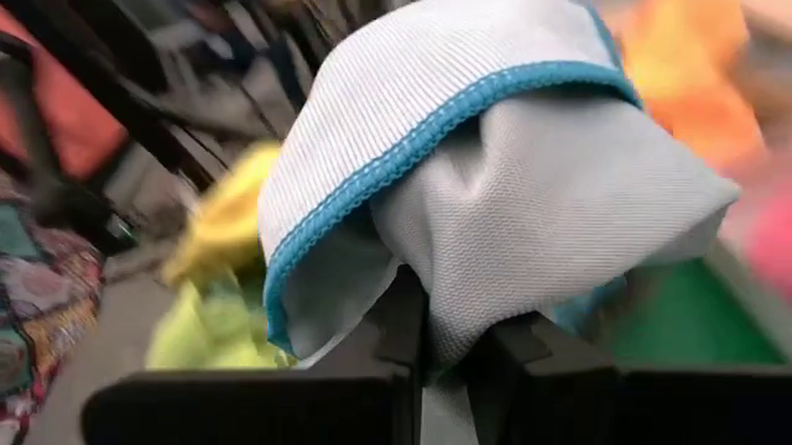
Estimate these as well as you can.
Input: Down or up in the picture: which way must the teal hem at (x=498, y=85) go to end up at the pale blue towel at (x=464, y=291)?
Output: Down.
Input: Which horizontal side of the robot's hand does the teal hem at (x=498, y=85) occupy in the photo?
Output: Right.
